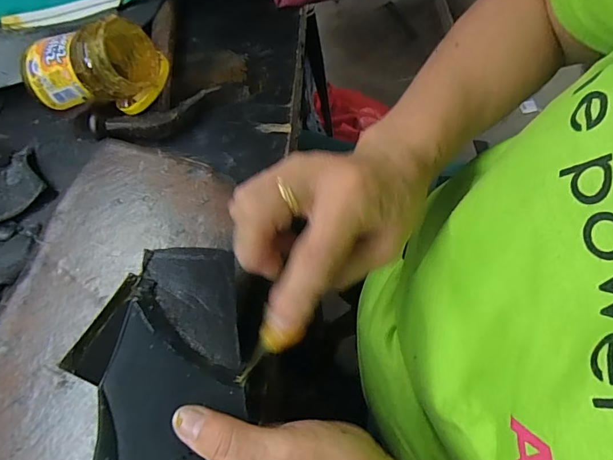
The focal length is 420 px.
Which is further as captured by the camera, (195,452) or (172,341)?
(172,341)

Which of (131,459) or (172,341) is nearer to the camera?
(131,459)

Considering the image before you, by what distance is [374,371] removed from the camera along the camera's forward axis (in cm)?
36.3

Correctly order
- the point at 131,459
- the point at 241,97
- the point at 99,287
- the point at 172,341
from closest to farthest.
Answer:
the point at 131,459
the point at 172,341
the point at 99,287
the point at 241,97

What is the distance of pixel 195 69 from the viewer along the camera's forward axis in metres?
0.409

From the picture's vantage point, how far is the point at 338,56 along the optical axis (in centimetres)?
128.1

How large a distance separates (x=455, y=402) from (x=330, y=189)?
0.147m

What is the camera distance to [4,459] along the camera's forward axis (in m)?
0.281

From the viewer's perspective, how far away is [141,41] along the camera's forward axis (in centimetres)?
34.2

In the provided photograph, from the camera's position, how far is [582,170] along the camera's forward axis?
0.626 feet

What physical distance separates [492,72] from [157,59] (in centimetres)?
26.2

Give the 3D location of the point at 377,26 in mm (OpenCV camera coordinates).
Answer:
(226, -648, 1343)

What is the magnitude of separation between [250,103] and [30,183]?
0.651ft

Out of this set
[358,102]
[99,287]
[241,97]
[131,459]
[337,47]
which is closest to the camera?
[131,459]

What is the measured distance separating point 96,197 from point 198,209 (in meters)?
0.085

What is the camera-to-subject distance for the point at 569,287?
7.67 inches

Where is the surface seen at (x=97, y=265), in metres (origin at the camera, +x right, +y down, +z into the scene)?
(-0.161, 0.027, 0.326)

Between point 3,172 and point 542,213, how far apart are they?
41.6 centimetres

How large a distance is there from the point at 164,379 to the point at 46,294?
150 mm

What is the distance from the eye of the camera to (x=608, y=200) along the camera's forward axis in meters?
0.179

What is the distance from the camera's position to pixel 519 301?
215mm

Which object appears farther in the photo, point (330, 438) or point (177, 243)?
point (177, 243)

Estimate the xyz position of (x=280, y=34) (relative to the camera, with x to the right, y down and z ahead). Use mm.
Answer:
(-26, -195, 422)
